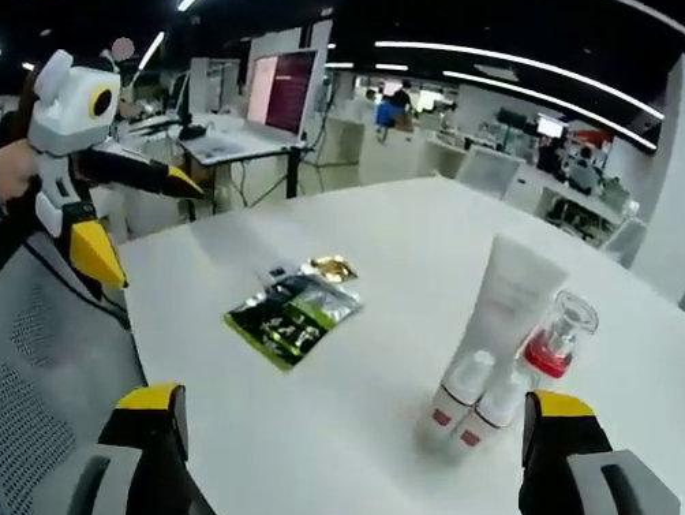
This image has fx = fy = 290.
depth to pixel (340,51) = 4.392 m
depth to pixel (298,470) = 0.192 m
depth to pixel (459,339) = 0.351 m
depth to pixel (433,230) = 0.651 m
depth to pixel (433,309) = 0.402 m
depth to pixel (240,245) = 0.494 m
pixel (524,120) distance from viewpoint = 3.816 m
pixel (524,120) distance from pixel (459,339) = 5.159 m
